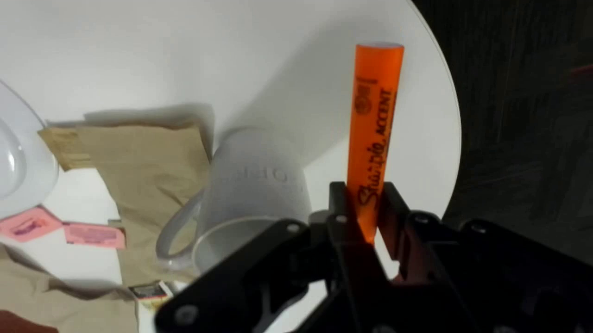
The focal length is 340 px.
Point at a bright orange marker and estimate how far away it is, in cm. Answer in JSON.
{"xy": [380, 56], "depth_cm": 12.6}
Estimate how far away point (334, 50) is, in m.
0.28
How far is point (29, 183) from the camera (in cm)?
31.9
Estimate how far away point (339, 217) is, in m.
0.13
